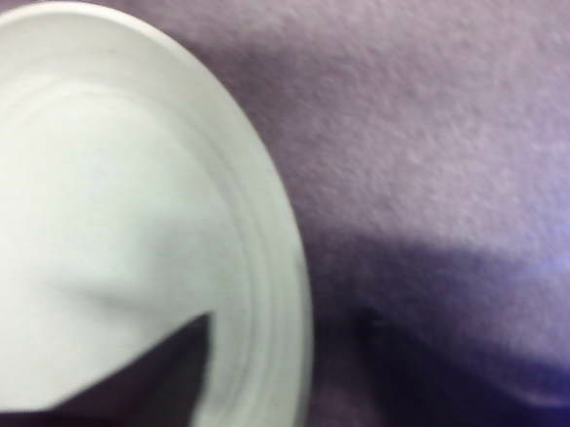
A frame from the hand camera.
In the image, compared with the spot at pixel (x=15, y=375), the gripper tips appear higher.
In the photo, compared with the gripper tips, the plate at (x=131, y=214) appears higher.
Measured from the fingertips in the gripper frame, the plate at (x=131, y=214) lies 5.9 centimeters left, 2.0 centimeters up and 4.5 centimeters forward.
